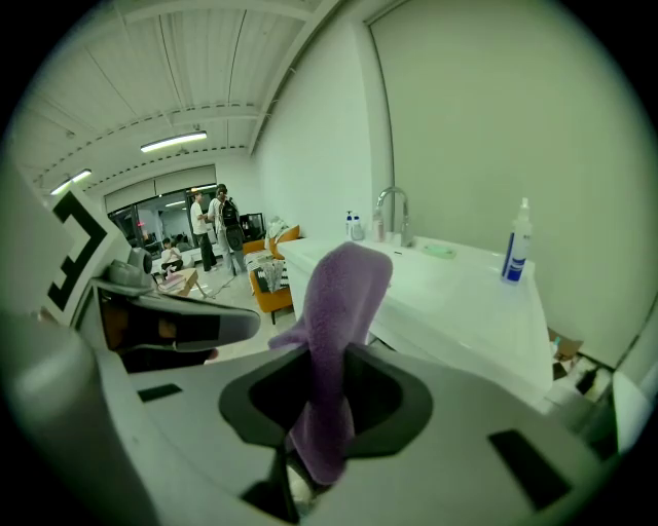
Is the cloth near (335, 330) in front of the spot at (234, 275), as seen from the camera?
Yep.

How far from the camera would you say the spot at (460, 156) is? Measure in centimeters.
Around 50.5cm.

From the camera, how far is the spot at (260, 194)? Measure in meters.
The depth is 3.272m.

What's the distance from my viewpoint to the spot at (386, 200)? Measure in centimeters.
87.2cm, roughly.

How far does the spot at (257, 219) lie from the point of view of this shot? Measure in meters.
Around 3.491m.

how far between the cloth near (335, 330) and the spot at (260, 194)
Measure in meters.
About 3.948m, straight-line.

